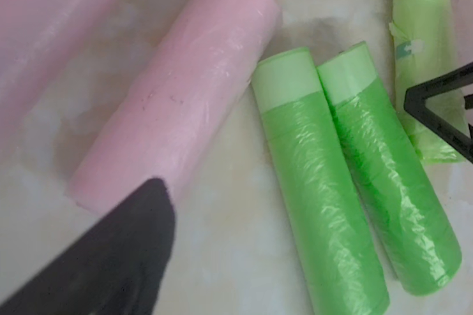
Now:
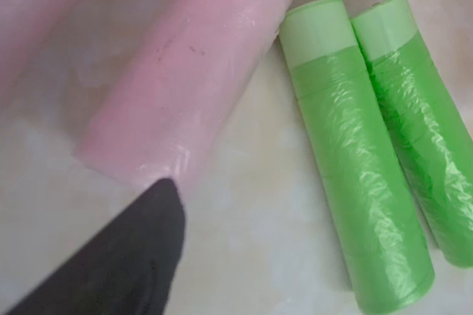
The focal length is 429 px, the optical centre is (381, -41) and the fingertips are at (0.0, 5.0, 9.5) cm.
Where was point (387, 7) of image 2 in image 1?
[349, 55]
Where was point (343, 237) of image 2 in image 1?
[306, 268]
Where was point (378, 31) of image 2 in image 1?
[341, 78]
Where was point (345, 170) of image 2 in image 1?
[308, 206]
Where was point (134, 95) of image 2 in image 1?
[119, 140]
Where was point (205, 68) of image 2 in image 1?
[183, 115]
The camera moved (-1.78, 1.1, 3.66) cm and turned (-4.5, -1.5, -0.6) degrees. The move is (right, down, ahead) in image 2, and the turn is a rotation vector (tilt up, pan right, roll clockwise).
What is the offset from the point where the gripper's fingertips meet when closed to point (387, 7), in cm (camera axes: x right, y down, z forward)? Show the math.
Match in image 1: (349, 55)
Lens distortion: small
Without the rotation = (349, 55) rotated by (4.5, 1.5, 0.6) degrees = (360, 20)
Disparity in x = 360 - 387 = -27 px
Pixels from centre = 360 - 381 = -21 px
Depth = (focal length * move right - pixels from centre * move ahead) / disparity = (429 * (-1.78) - (-21) * 3.66) / (-27) = (-763.62 - (-76.86)) / (-27) = -686.76 / (-27) = 25.4 cm
Right of the camera = (x - centre x) * depth / focal length = (387 - 381) * 25.4 / 429 = 0.4 cm
Down from the camera = (y - centre y) * depth / focal length = (7 - (-41)) * 25.4 / 429 = 2.8 cm
From the fingertips = (right, down, depth) - fingertips = (0.4, 2.8, 25.4) - (0.0, 5.0, 9.5) = (0.4, -2.2, 15.9) cm
Would closing now pinch that exact spot? no
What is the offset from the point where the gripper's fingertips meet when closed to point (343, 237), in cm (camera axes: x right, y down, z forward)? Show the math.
Match in image 1: (306, 268)
Lens distortion: small
Without the rotation = (306, 268) rotated by (4.5, 1.5, 0.6) degrees = (318, 218)
Disparity in x = 318 - 343 = -25 px
Pixels from centre = 318 - 381 = -63 px
Depth = (focal length * move right - pixels from centre * move ahead) / disparity = (429 * (-1.78) - (-63) * 3.66) / (-25) = (-763.62 - (-230.58)) / (-25) = -533.04 / (-25) = 21.3 cm
Right of the camera: about -1.9 cm
Down from the camera: about 13.0 cm
From the fingertips = (right, down, depth) - fingertips = (-1.9, 13.0, 21.3) - (0.0, 5.0, 9.5) = (-1.9, 8.0, 11.8) cm
Would closing now pinch that exact spot? no
